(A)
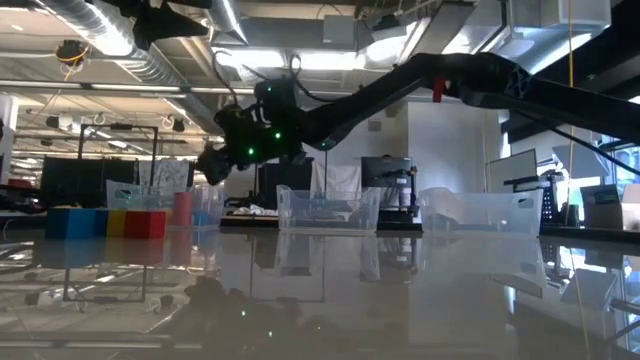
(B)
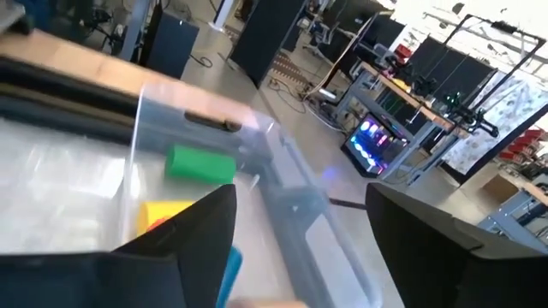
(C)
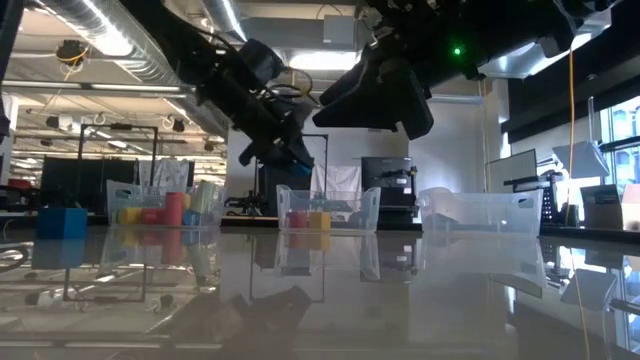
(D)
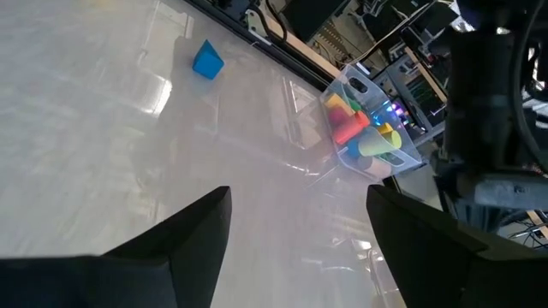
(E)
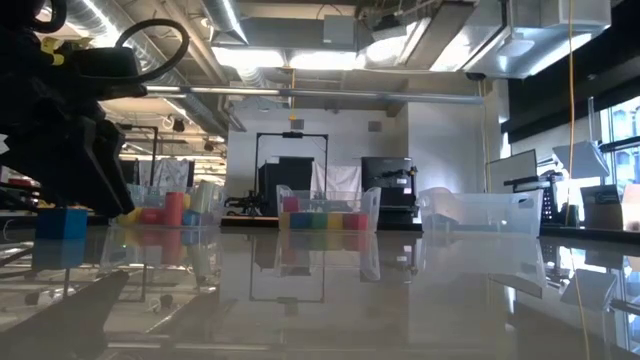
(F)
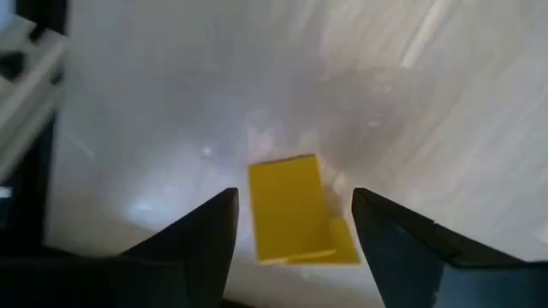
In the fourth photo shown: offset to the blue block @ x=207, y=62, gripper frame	left 4 in, then up 2 in, then forward 10 in
